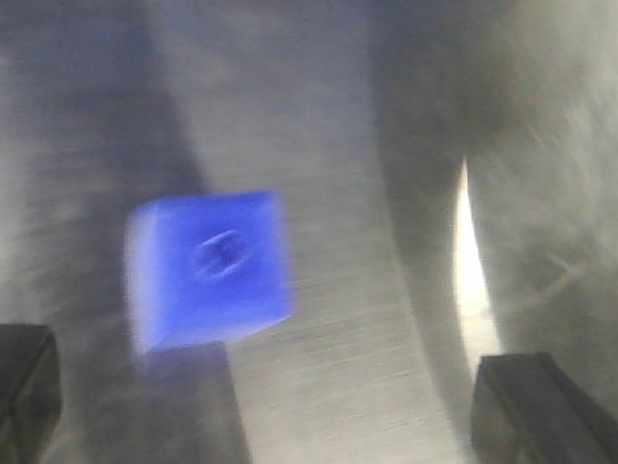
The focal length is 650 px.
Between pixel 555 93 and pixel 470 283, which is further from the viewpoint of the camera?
pixel 555 93

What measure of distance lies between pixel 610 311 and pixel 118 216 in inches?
9.24

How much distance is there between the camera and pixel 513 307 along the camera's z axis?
30.8 centimetres

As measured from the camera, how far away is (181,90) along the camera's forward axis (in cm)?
28.4

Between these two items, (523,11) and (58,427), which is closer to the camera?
(58,427)

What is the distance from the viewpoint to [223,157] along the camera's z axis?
0.282 metres

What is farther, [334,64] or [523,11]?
[523,11]

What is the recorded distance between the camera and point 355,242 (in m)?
0.292

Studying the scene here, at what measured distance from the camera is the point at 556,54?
1.179 feet

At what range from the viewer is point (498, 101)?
0.338 metres

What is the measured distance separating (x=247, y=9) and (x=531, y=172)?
6.27 inches

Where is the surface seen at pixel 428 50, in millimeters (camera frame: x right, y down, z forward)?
(59, -90, 333)

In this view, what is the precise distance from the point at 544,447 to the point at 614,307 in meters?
0.264

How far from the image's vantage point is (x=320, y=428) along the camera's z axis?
0.867 feet

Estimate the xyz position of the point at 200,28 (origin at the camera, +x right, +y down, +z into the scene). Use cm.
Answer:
(-5.0, -9.3, 29.6)

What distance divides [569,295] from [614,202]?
5.9 cm

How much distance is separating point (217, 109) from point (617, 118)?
21.5cm

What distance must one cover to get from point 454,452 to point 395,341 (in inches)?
2.02

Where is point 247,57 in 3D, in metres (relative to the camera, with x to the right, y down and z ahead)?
(-0.028, -0.080, 0.300)

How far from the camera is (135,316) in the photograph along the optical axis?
25.1cm

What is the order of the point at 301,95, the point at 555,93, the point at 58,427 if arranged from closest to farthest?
the point at 58,427, the point at 301,95, the point at 555,93

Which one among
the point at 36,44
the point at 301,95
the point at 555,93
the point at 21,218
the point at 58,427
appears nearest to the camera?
the point at 58,427

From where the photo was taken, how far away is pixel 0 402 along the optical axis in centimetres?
8.7
